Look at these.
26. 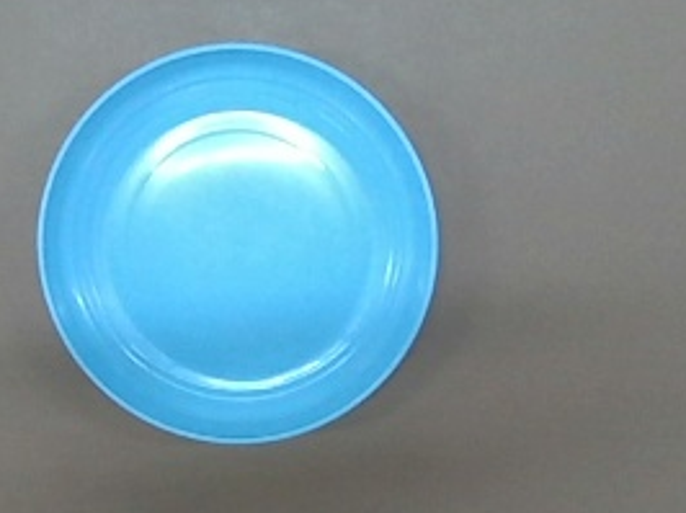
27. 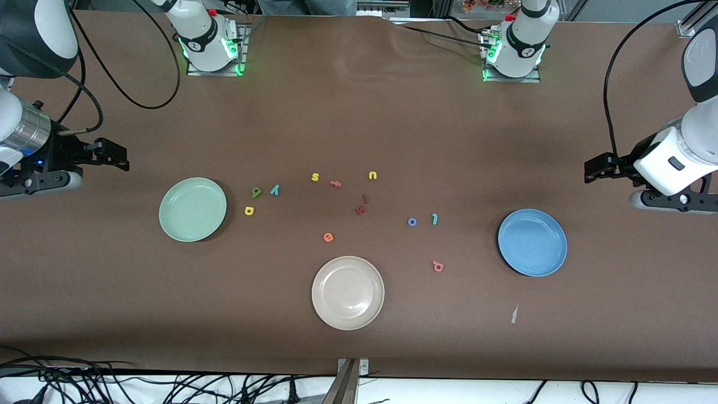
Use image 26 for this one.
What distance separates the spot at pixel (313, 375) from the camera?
Approximately 51.5 cm.

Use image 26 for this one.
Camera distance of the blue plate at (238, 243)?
Approximately 51.3 cm.

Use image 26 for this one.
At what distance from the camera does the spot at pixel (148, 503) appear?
Approximately 52.7 cm.

